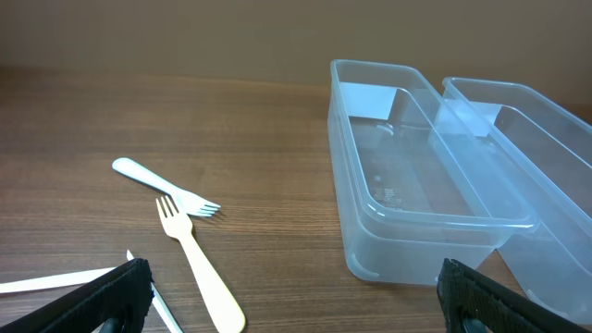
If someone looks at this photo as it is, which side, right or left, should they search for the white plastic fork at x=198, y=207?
left

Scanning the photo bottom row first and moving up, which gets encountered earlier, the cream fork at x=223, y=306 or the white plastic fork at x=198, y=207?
the cream fork

